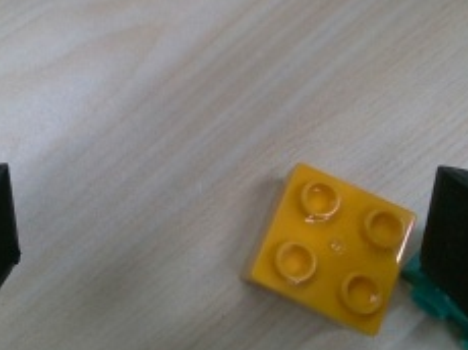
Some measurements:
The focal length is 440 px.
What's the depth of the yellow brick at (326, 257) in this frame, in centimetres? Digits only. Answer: 10.4
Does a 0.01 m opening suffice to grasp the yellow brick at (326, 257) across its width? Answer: no
